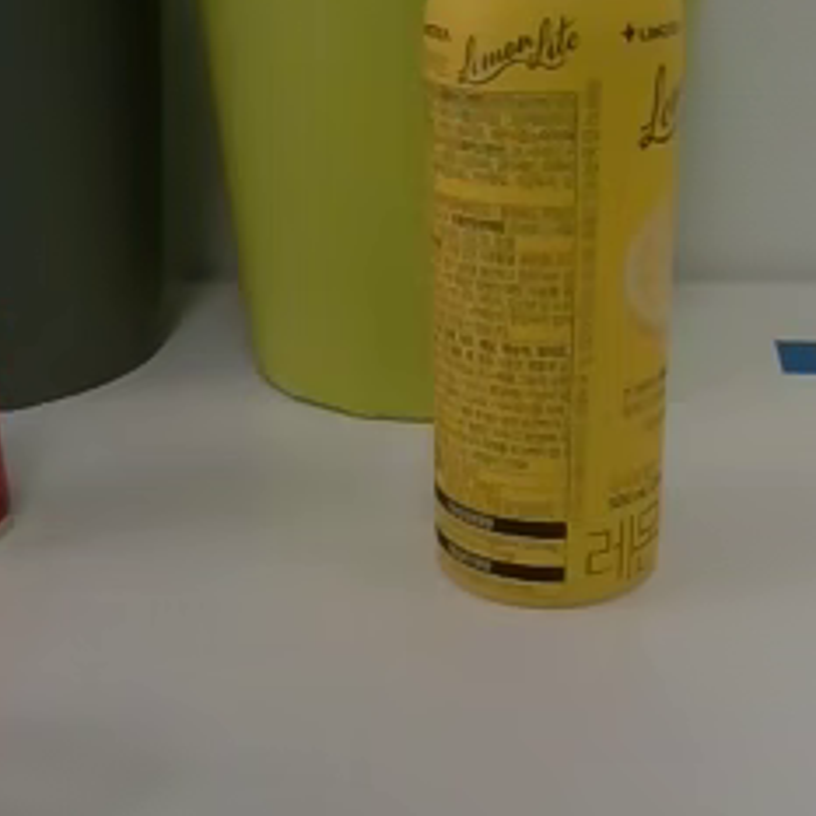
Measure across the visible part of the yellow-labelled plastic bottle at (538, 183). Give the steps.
Real span ≈ 5.8 cm
Edges: (436, 183), (674, 183)
Apparent span = 674 − 436 = 238 px
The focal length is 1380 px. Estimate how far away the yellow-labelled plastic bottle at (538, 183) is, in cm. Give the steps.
Distance from the camera = focal length × real span ÷ apparent span = 1380 × 5.8 ÷ 238 = 33.6 cm
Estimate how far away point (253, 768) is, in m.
0.321
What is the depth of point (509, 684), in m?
0.349
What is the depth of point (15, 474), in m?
0.474
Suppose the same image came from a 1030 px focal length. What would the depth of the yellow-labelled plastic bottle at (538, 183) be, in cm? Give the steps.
Distance from the camera = focal length × real span ÷ apparent span = 1030 × 5.8 ÷ 238 = 25.1 cm
